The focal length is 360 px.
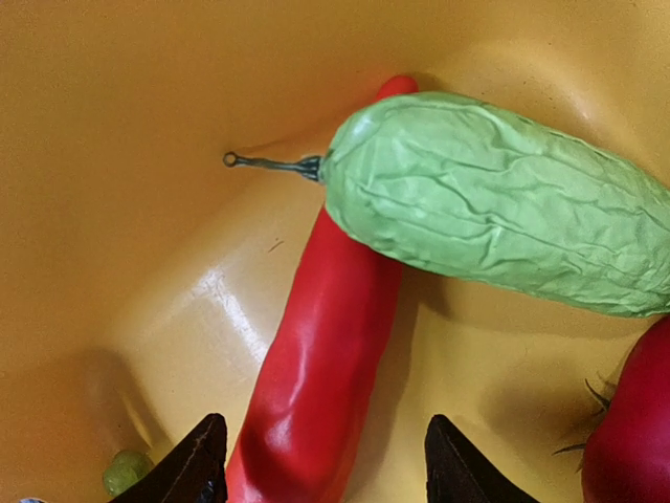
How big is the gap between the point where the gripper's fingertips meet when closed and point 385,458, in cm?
4.6

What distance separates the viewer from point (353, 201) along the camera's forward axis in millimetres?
68

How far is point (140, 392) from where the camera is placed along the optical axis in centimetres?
15.7

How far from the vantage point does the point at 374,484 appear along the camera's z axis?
124 mm

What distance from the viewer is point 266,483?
0.088m

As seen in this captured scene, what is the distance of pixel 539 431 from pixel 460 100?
0.116 metres

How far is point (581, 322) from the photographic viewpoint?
100 mm

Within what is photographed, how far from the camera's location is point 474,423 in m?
0.112

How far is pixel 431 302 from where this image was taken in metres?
0.116

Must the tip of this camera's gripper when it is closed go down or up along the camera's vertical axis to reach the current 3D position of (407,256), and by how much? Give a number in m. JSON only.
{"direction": "up", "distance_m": 0.051}

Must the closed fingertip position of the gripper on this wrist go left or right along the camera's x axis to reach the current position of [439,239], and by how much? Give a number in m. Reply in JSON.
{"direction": "right", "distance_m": 0.020}

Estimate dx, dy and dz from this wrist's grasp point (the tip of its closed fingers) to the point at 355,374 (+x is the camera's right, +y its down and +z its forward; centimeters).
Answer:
(0.8, -1.9, 0.1)

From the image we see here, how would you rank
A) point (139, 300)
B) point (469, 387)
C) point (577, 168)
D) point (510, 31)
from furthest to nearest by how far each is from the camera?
point (139, 300) → point (469, 387) → point (510, 31) → point (577, 168)

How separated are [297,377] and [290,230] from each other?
5.6 cm

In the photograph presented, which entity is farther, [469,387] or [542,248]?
[469,387]

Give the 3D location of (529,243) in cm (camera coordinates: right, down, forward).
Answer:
(3.9, -0.2, 6.1)

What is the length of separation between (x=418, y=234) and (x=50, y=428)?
7.50 inches

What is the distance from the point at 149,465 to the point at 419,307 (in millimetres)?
162

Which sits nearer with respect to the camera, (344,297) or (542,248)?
(542,248)

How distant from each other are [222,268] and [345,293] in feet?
0.212

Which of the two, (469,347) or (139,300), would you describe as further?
(139,300)

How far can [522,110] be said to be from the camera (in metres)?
0.103

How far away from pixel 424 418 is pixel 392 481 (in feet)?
0.108

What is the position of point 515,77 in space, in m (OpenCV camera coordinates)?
(0.065, -0.060, 0.101)

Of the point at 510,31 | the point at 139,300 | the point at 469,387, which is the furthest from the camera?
the point at 139,300

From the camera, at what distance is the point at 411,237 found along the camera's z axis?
0.066m

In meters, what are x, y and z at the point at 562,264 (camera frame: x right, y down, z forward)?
(0.048, 0.002, 0.062)
